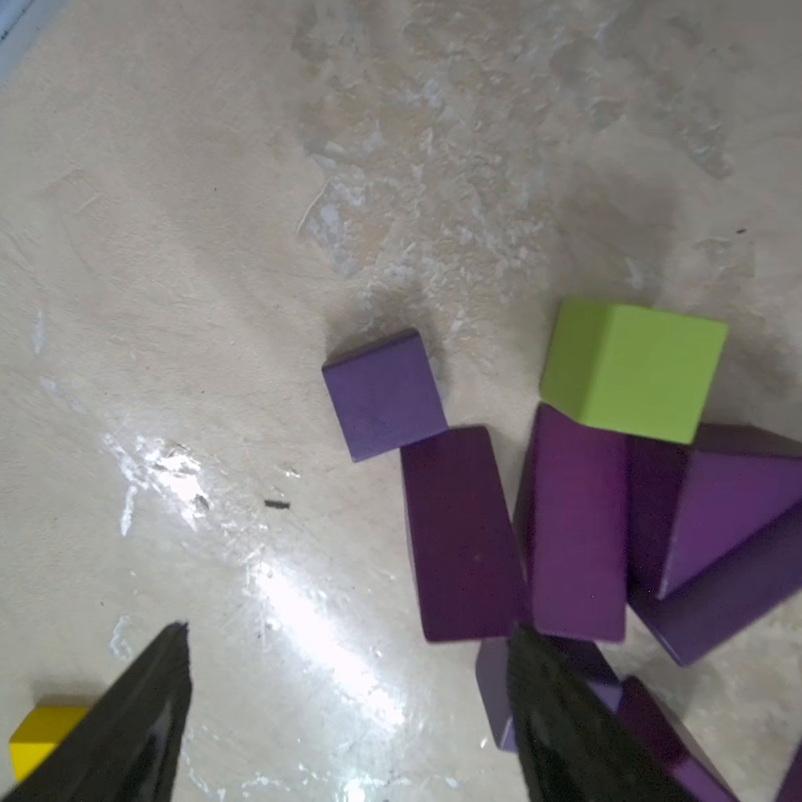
Q1. Horizontal position check: is the small purple cube near [587, 658] right or left of the yellow cube near [48, 725] in the image?
(1) right (2) left
A1. 1

Q2. Should the gripper go down or up in the frame to widen its gap from the yellow cube near [48, 725]?
(1) up (2) down
A2. 1

